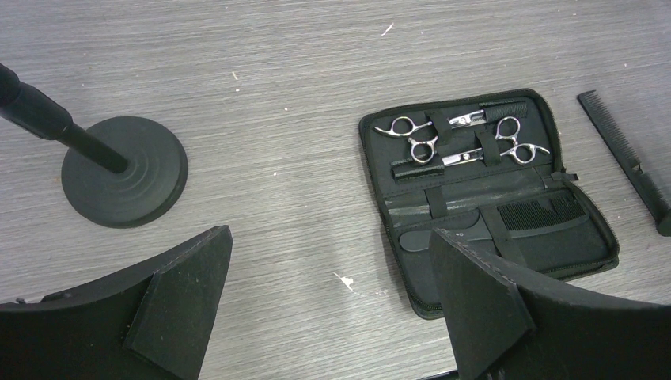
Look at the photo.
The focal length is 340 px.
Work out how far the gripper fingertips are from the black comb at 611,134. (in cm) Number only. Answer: 42
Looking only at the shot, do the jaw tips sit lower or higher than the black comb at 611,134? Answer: lower
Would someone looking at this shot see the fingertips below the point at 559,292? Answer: no
